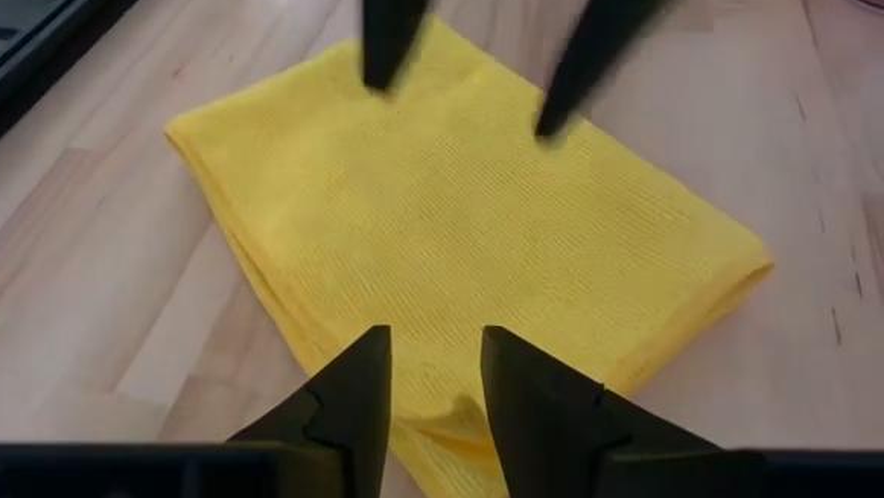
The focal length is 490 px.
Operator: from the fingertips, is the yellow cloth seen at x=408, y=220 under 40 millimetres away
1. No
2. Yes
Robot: 1
